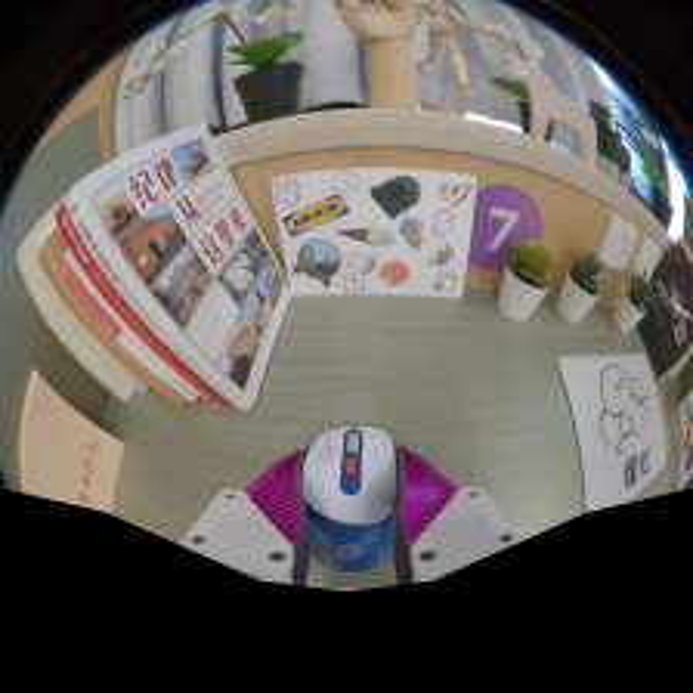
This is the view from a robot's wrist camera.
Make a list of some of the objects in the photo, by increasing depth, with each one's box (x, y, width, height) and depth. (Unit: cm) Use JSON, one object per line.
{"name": "book", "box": [56, 127, 235, 281], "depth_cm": 14.9}
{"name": "purple round sticker", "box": [470, 186, 71, 86], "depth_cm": 23.5}
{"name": "small potted succulent", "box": [498, 238, 53, 84], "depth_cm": 24.8}
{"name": "white paper with drawing", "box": [272, 167, 204, 130], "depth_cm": 26.5}

